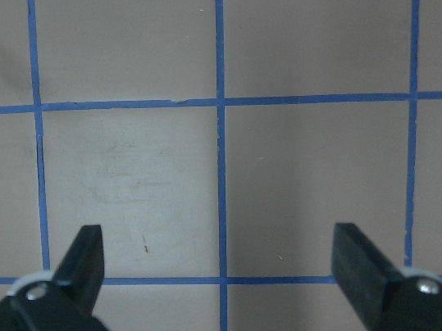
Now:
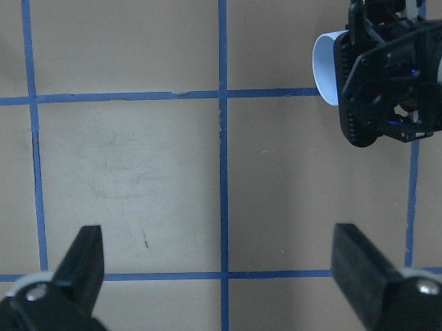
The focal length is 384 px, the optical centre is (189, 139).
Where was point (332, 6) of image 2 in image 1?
[326, 16]
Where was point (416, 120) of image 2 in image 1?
moved
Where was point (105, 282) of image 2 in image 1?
[105, 285]
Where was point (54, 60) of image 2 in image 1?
[58, 69]
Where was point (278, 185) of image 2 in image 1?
[275, 191]
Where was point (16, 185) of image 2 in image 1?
[21, 190]
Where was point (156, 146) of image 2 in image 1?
[155, 152]
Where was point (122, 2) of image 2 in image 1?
[123, 14]
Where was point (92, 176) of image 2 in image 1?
[93, 182]
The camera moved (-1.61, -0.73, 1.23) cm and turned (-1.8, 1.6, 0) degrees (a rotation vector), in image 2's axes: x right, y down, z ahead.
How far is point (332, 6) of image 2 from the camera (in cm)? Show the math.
In image 1: (326, 16)
Lens distortion: small
Corrected for the turn = (326, 16) rotated by (1.8, -1.6, 0) degrees = (315, 4)
Disparity in x = 315 - 332 = -17 px
Pixels from centre = 315 - 189 = 126 px
Depth = (focal length · move right - pixels from centre · move ahead) / disparity = (384 · (-1.61) - 126 · 1.23) / (-17) = (-618.24 - 154.98) / (-17) = -773.22 / (-17) = 45.5 cm
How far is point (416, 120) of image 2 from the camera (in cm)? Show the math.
In image 1: it moved, so can't triangulate
Depth by eye ≈ 30.6 cm
